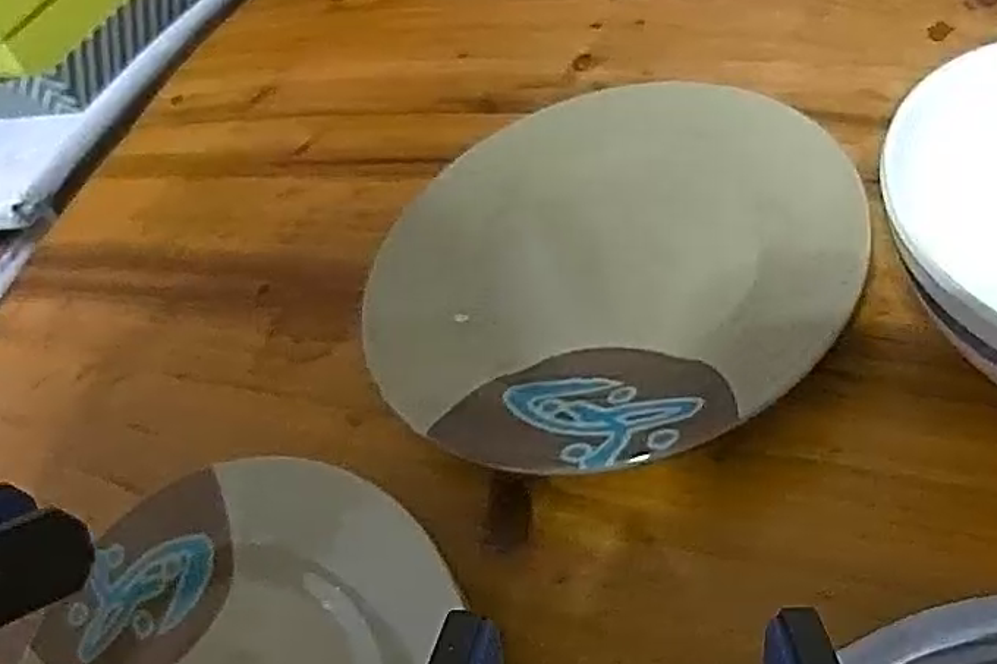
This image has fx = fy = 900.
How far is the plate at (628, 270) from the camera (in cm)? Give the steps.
Actual size ≈ 14.9 cm
Edge pixels: (377, 386), (857, 172)
Apparent size = √((857 − 377)² + (386 − 172)²) = 526 px
Depth = focal length × actual size / apparent size = 900 × 14.9 / 526 = 25.5 cm
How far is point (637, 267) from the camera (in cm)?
26.2
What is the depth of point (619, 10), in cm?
36.5
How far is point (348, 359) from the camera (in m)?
0.283
